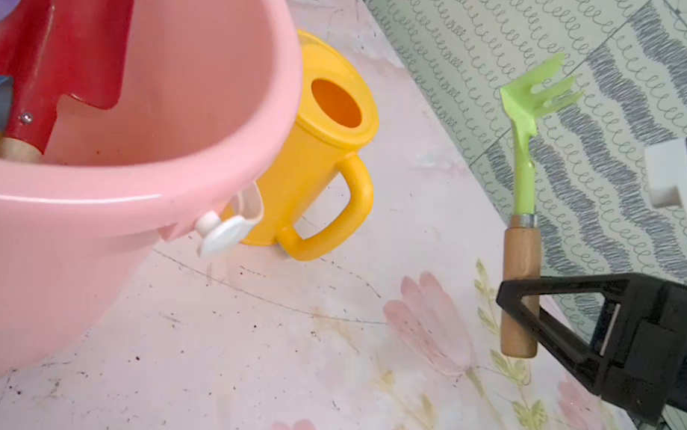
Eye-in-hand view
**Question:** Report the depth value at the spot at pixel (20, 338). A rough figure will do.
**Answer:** Somewhere near 195 mm.

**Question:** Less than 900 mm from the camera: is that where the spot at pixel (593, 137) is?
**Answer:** yes

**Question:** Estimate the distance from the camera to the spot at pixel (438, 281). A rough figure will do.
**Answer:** Estimated at 518 mm.

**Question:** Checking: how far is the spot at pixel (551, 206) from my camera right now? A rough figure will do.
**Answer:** It's about 722 mm away.

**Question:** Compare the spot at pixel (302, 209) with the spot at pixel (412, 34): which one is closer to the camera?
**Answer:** The spot at pixel (302, 209) is nearer the lens.

